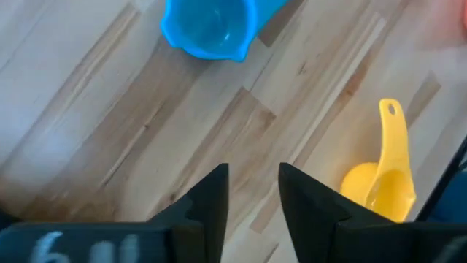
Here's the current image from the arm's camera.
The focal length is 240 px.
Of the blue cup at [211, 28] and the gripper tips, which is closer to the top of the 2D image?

the blue cup at [211, 28]

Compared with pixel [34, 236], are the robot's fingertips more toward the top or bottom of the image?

top

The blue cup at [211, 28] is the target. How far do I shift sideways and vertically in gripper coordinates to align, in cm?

left by 2.8 centimeters and up by 6.9 centimeters

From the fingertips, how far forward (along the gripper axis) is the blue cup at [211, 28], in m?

0.095 meters

